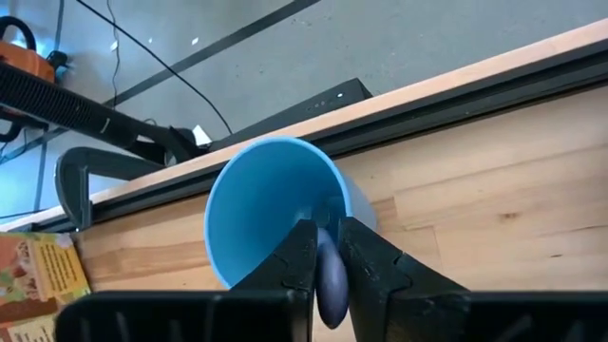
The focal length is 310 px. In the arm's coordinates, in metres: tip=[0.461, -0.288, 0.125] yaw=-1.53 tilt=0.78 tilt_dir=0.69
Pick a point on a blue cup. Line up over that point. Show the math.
Blue cup: pixel (271, 205)
Spot straight below the gripper: (407, 236)
Gap right in the picture ≈ -0.064 m
Gap up in the picture ≈ 0.017 m
Picture right, in the arm's axes = (cos(yaw), sin(yaw)) = (cos(-1.53), sin(-1.53)) = (0.041, -0.999)
Picture up, in the arm's axes = (-sin(yaw), cos(yaw)) = (0.999, 0.041)
Move = gap right · picture right + gap up · picture up = -0.064 · (0.041, -0.999) + 0.017 · (0.999, 0.041) = (0.014, 0.065) m
New position = tip + move = (0.461, -0.288) + (0.014, 0.065) = (0.475, -0.223) m
Length of the move = √(0.014² + 0.065²) = 0.066 m
Lined up before moving (within 0.02 m)? 0.066 ≥ 0.02, so no
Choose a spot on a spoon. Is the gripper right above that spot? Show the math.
Spoon: pixel (330, 271)
Spot straight below the gripper: (407, 236)
Gap right in the picture ≈ 0.008 m (measured in the arm's xy plane; from this camera angle, the point appears left of the landing spot)
Gap up in the picture ≈ -0.014 m
Picture right, in the arm's axes = (cos(yaw), sin(yaw)) = (cos(-1.53), sin(-1.53)) = (0.041, -0.999)
Picture up, in the arm's axes = (-sin(yaw), cos(yaw)) = (0.999, 0.041)
Move = gap right · picture right + gap up · picture up = 0.008 · (0.041, -0.999) + (-0.014) · (0.999, 0.041) = (-0.014, -0.009) m
New position = tip + move = (0.461, -0.288) + (-0.014, -0.009) = (0.447, -0.297) m
Length of the move = √((-0.014)² + (-0.009)²) = 0.017 m
Lined up (within 0.02 m)? 0.017 < 0.02, so yes
